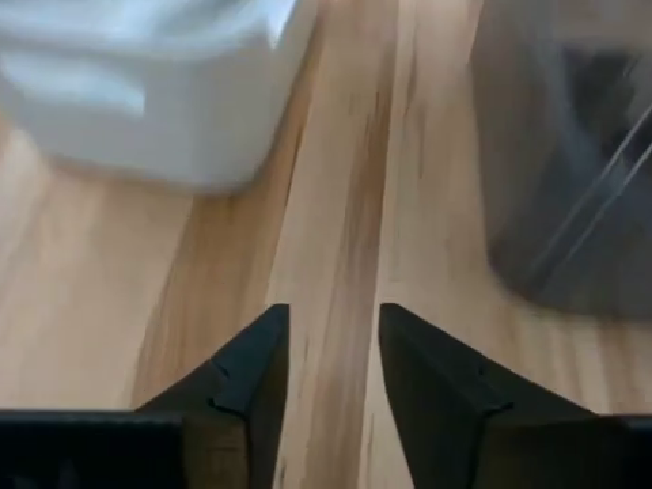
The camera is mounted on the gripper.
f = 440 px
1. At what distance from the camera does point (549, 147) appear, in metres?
0.137
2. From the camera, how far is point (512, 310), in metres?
0.183
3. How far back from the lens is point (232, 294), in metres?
0.181
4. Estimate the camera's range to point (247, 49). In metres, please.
0.147
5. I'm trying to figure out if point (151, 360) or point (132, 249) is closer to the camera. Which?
point (151, 360)
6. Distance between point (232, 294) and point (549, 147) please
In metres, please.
0.125
